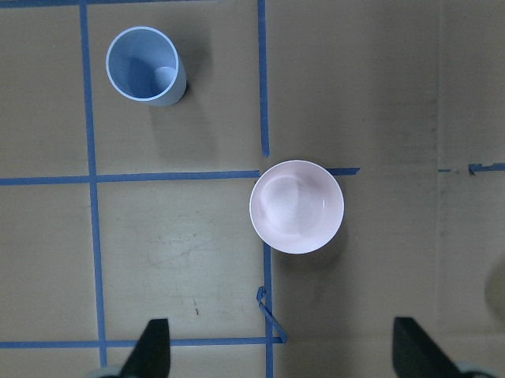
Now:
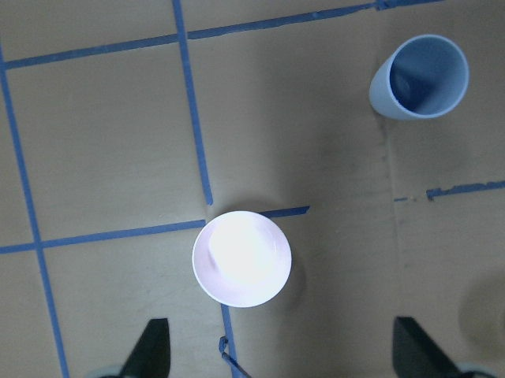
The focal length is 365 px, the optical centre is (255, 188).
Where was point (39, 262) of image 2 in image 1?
[90, 195]
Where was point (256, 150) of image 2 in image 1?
[316, 110]
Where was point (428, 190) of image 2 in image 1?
[470, 165]
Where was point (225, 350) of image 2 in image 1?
[262, 299]
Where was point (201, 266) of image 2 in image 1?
[254, 212]
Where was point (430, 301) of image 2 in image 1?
[461, 270]
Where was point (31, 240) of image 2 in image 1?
[87, 173]
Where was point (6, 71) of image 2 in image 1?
[88, 5]
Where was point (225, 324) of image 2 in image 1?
[265, 274]
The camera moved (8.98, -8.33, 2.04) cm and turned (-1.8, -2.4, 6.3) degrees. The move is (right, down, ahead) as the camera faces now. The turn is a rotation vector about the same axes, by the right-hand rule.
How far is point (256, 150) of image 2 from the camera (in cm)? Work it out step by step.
Same point in image 1: (316, 110)
Lens distortion: small
Corrected for the turn = (316, 110) rotated by (1.8, 2.4, -6.3) degrees = (323, 90)
Disparity in x = 323 − 256 = 67 px
Pixels from centre = 323 − 255 = 68 px
Depth = (focal length × move right − pixels from centre × move ahead) ÷ disparity = (365 × 8.98 − 68 × 2.04) ÷ 67 = (3277.7 − 138.72) ÷ 67 = 3138.98 ÷ 67 = 46.9 cm
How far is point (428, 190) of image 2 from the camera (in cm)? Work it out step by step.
Same point in image 1: (470, 165)
Lens distortion: small
Corrected for the turn = (470, 165) rotated by (1.8, 2.4, -6.3) degrees = (487, 128)
Disparity in y = 128 − 190 = -62 px
Pixels from centre = 128 − 188 = -60 px
Depth = (focal length × move down − pixels from centre × move ahead) ÷ disparity = (365 × (-8.33) − (-60) × 2.04) ÷ (-62) = (-3040.45 − (-122.4)) ÷ (-62) = -2918.05 ÷ (-62) = 47.1 cm
